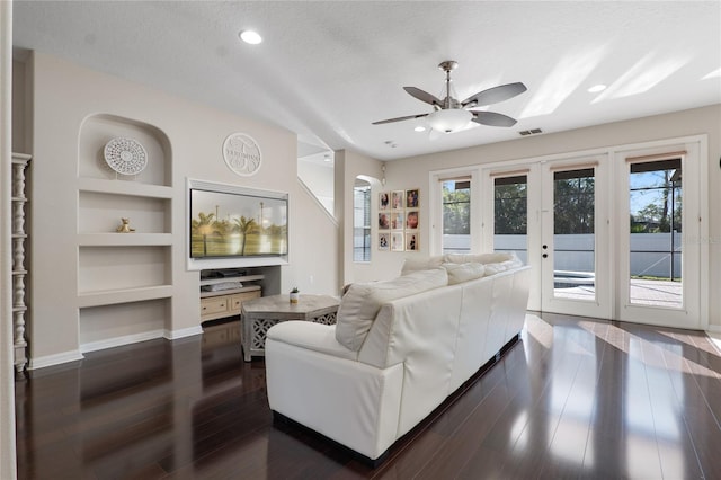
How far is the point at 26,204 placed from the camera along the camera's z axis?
3074mm

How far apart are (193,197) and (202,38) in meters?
1.85

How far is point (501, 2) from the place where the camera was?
2428mm

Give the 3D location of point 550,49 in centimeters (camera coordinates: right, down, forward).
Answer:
(158, -159, 299)

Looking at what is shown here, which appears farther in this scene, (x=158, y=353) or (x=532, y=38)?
(x=158, y=353)

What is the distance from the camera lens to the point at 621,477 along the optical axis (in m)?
1.69

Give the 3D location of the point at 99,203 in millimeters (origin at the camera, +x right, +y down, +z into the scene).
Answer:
(-2648, -372, 3654)

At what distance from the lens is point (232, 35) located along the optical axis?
9.23ft

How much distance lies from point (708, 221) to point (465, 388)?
395 cm

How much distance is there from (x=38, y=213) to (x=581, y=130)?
6350 mm

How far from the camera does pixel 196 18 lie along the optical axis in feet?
8.57

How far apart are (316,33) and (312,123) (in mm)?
2104

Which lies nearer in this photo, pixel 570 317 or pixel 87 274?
pixel 87 274

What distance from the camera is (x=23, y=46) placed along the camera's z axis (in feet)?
9.79

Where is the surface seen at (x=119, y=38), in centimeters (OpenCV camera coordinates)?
(-193, -162, 289)

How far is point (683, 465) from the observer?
1.77 meters

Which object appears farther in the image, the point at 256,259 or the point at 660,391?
the point at 256,259

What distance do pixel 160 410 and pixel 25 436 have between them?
67 centimetres

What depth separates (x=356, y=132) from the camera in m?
5.22

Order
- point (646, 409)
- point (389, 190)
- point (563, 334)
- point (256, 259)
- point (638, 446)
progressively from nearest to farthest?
point (638, 446), point (646, 409), point (563, 334), point (256, 259), point (389, 190)

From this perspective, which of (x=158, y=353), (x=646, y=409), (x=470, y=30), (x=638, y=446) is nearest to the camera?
(x=638, y=446)

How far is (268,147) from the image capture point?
5047mm

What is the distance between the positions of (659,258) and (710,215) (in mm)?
703
